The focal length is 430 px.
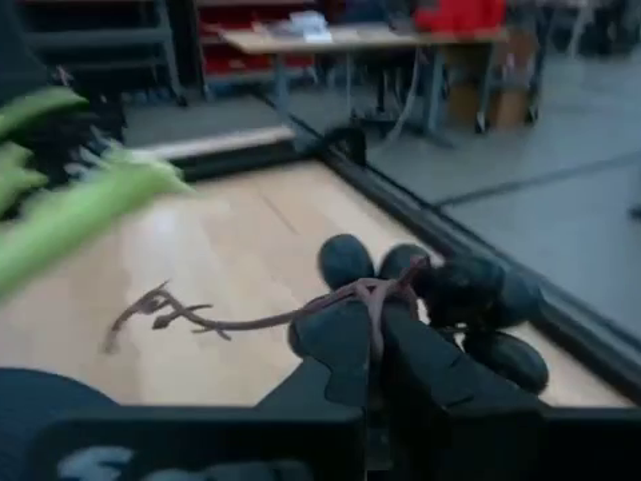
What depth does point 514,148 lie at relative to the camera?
291.8 cm

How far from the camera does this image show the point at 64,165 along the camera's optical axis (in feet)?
1.778

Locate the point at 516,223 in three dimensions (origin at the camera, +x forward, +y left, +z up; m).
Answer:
(2.072, -0.948, 0.081)

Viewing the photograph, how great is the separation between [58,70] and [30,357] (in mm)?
3480

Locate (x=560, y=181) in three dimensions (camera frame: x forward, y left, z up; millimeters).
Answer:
(2488, -1399, 347)

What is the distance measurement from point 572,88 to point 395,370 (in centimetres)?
510.7

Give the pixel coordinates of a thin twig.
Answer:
[188,313]

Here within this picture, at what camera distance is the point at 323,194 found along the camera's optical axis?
0.567 metres

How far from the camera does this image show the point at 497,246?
1.901m

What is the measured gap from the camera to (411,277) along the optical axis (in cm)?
12.4

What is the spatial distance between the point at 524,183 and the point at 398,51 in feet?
3.932

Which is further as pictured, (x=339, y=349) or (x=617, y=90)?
(x=617, y=90)

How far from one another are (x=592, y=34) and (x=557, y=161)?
2.786 meters

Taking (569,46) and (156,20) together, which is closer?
(156,20)

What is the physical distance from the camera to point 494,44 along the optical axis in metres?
2.893

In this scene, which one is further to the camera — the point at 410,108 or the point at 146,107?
the point at 146,107

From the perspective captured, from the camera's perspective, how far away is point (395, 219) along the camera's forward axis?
1.656ft

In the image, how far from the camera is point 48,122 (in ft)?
1.631
